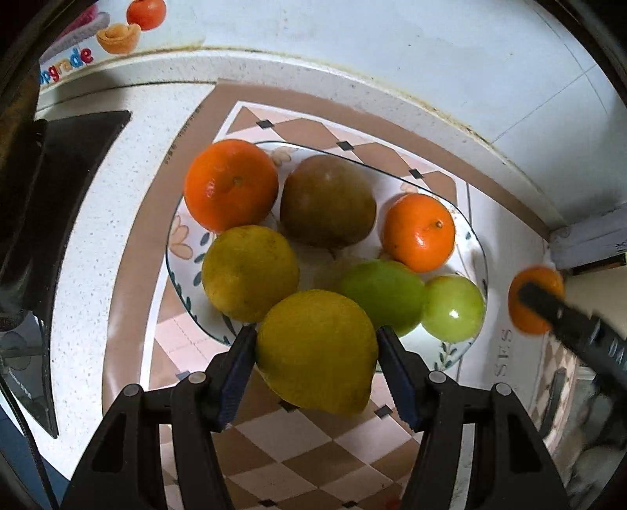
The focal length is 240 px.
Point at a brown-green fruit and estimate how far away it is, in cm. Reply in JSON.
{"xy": [327, 200], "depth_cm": 13.1}
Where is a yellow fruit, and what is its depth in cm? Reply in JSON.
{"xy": [249, 267], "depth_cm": 12.0}
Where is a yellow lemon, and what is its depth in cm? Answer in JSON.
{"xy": [316, 349], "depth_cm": 9.4}
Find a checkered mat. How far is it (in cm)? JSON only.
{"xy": [353, 451], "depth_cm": 16.6}
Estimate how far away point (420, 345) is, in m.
0.181
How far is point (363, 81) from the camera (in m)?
0.193
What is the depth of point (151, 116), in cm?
18.3
